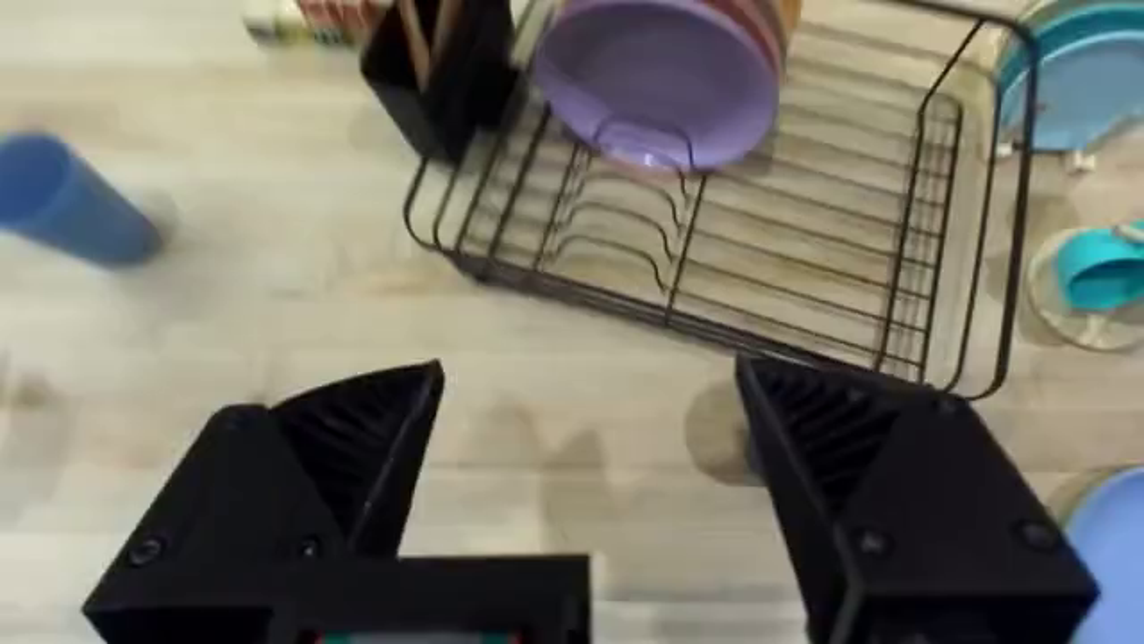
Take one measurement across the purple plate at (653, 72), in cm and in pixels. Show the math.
Actual size: about 17.4 cm
Edge pixels: (537, 84), (776, 84)
Size in pixels = 776 - 537 = 239 px
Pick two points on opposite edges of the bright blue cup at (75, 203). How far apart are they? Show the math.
Actual size: about 6.2 cm
Edge pixels: (58, 247), (90, 167)
Size in pixels = sqrt((90 - 58)^2 + (247 - 167)^2) = 86 px
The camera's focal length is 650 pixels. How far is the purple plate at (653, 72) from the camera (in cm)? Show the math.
Distance = focal length * actual size / size in pixels = 650 * 17.4 / 239 = 47.3 cm
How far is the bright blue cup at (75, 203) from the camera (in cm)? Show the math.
Distance = focal length * actual size / size in pixels = 650 * 6.2 / 86 = 46.9 cm
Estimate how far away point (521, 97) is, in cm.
57.6
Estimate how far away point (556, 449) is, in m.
0.480
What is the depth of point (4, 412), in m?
0.495
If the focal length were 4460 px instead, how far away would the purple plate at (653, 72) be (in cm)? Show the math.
Distance = focal length * actual size / size in pixels = 4460 * 17.4 / 239 = 324.7 cm
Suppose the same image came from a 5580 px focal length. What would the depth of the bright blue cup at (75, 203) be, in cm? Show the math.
Distance = focal length * actual size / size in pixels = 5580 * 6.2 / 86 = 402.3 cm
